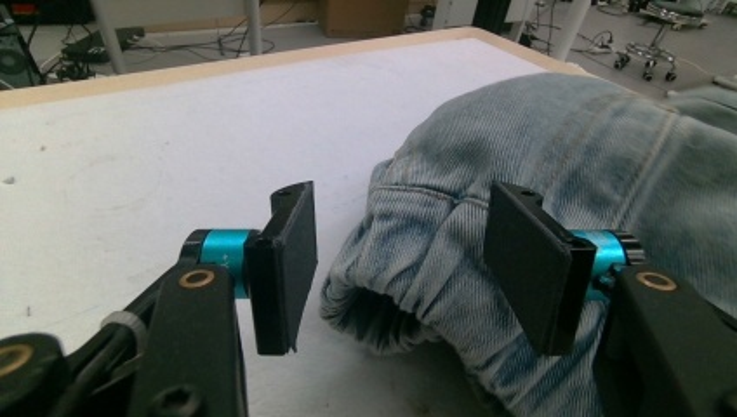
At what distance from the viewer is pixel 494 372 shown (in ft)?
0.363

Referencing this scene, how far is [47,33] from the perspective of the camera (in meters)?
1.884

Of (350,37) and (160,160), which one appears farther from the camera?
(350,37)

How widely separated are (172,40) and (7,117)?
6.993 feet

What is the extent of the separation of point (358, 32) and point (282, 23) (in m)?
0.501

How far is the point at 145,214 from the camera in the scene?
207mm

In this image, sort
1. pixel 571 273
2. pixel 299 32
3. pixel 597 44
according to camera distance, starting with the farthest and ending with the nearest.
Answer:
pixel 597 44
pixel 299 32
pixel 571 273

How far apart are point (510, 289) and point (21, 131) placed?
31.7 centimetres

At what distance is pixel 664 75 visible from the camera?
2671 mm

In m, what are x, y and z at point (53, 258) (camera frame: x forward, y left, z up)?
(0.180, 0.152, -0.024)

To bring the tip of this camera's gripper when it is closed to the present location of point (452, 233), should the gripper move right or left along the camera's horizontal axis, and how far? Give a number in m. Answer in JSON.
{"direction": "right", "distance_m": 0.019}

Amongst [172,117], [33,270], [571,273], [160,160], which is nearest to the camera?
[571,273]

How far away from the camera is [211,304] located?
0.203ft

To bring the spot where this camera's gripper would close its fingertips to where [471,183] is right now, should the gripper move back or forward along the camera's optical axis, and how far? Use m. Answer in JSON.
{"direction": "forward", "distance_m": 0.033}

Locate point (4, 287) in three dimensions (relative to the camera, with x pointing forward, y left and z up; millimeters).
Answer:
(166, 161, -35)

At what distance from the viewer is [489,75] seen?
1.393 feet

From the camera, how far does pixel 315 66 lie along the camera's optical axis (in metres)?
0.384

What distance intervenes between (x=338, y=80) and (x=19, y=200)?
256 mm

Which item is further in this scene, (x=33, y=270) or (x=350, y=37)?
(x=350, y=37)

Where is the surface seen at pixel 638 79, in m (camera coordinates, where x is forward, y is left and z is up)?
(2.556, -1.844, 0.884)

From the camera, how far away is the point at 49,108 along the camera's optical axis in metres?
0.274

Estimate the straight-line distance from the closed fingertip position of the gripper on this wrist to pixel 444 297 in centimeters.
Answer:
2.9

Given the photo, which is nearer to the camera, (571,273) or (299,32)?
(571,273)

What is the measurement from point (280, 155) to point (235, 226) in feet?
0.237

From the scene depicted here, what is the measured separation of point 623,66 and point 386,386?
10.772ft

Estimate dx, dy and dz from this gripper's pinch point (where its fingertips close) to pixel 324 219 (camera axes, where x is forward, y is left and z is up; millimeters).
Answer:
(107, 36, 1)

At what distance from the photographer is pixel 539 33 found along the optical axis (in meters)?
2.868
